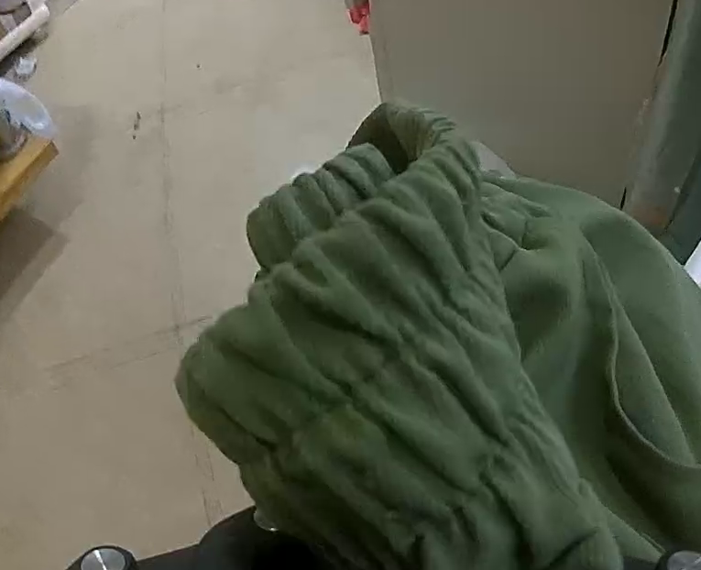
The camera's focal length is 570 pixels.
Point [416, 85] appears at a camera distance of 70.0 centimetres.
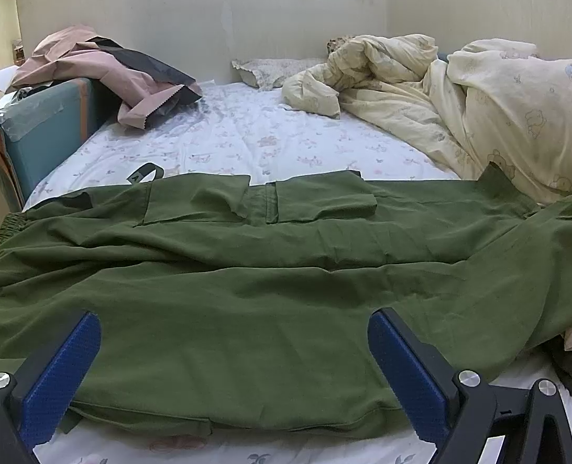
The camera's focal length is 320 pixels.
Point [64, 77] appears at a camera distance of 78.4 centimetres.
